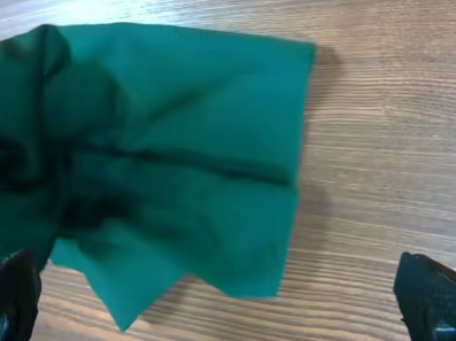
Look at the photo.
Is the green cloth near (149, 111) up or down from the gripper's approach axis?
down

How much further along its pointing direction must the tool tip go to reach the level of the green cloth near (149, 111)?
around 0.283m

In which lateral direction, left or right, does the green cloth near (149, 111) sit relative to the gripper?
left

